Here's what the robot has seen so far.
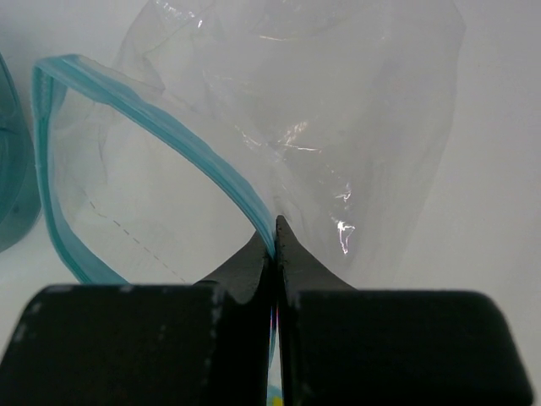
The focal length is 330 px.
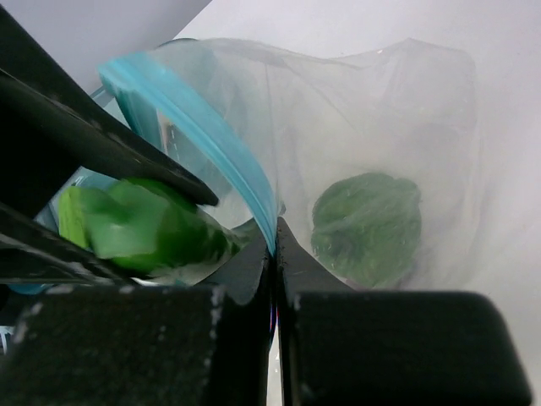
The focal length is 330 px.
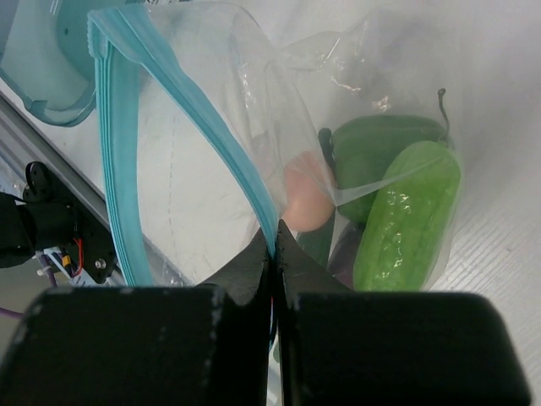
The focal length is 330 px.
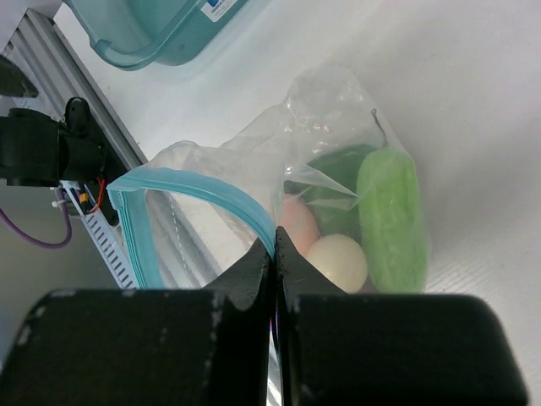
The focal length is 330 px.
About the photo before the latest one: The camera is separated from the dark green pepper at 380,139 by 29 centimeters.
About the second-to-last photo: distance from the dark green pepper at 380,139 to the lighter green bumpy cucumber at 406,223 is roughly 9 centimeters
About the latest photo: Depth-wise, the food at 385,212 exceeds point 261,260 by 20 centimeters.
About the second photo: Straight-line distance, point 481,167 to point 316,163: 17 centimeters.
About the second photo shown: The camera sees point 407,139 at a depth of 38 centimeters.
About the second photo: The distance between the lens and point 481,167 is 35 centimeters.
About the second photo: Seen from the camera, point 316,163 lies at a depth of 39 centimeters.
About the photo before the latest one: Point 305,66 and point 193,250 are 25 centimeters apart.
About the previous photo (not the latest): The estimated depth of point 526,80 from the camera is 25 centimeters.
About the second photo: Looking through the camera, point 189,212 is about 13 centimeters away.
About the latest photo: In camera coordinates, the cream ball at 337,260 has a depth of 31 centimeters.
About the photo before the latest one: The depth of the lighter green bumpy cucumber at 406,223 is 23 centimeters.
